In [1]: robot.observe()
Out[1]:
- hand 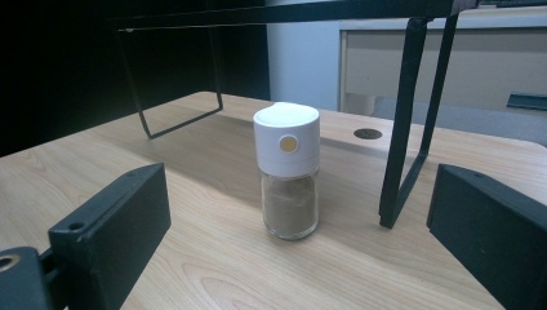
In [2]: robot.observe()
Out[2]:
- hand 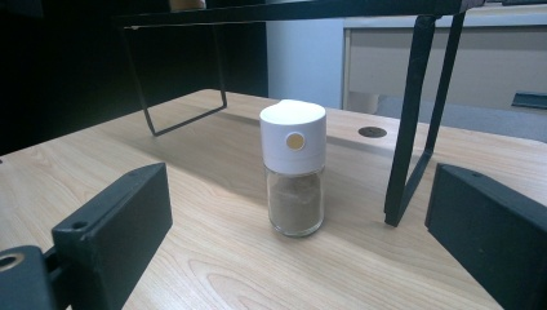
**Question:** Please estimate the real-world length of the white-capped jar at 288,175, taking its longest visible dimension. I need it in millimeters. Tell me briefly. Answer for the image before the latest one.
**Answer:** From one end to the other, the white-capped jar at 288,175 is roughly 158 mm.

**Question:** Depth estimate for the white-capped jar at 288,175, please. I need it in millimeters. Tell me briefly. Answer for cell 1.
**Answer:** The white-capped jar at 288,175 appears at a camera distance of 288 mm.

